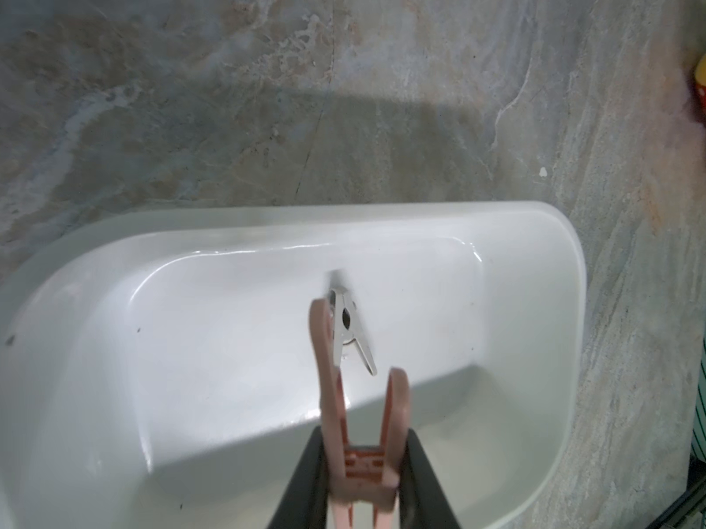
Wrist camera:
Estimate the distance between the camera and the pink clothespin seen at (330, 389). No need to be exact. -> approximately 79mm
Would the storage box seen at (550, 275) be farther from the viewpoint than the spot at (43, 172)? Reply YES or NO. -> YES
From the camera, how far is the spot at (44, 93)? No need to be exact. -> approximately 122mm
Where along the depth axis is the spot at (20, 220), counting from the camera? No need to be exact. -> approximately 124mm
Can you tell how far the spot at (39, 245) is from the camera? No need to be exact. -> approximately 127mm
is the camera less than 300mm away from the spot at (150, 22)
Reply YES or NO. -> YES
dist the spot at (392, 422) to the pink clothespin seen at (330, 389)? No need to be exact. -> approximately 19mm
